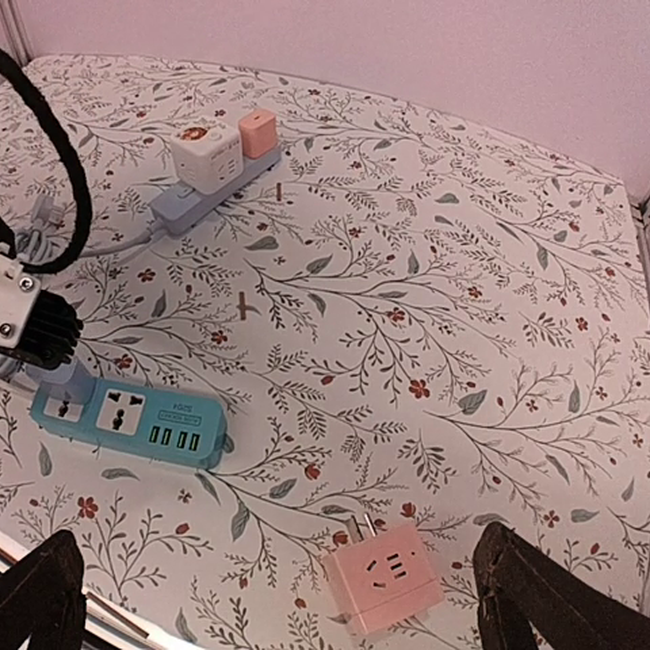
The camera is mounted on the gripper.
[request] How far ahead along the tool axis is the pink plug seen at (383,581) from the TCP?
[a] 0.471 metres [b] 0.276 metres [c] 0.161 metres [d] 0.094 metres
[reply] [d]
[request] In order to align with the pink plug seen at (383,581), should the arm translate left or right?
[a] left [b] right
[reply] [b]
